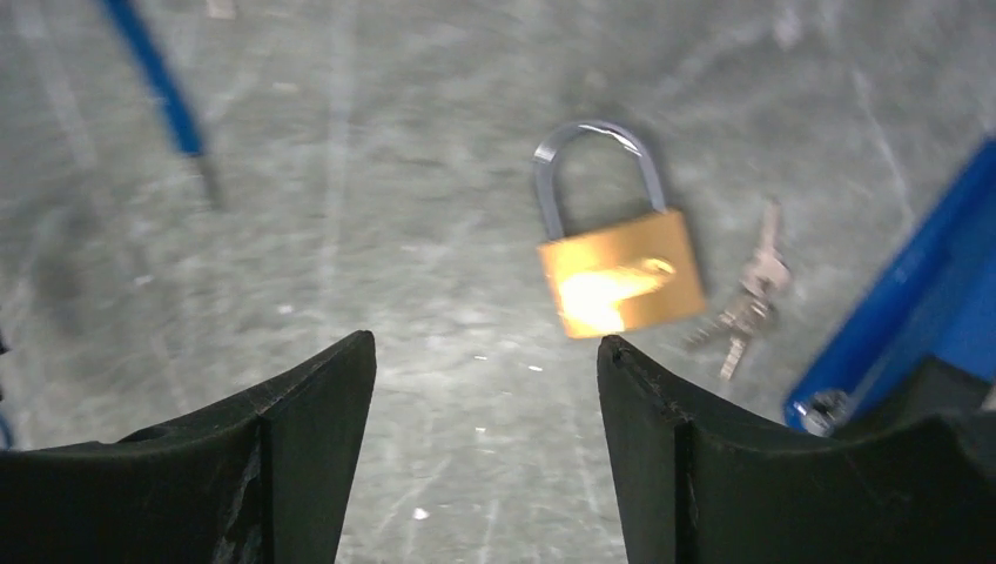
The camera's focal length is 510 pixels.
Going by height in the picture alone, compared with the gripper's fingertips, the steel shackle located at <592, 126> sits higher.
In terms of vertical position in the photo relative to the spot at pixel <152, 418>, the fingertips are further up.
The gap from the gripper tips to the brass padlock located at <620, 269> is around 0.11 m.
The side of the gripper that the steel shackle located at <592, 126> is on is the right.
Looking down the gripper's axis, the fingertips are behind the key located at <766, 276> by 0.07 m.
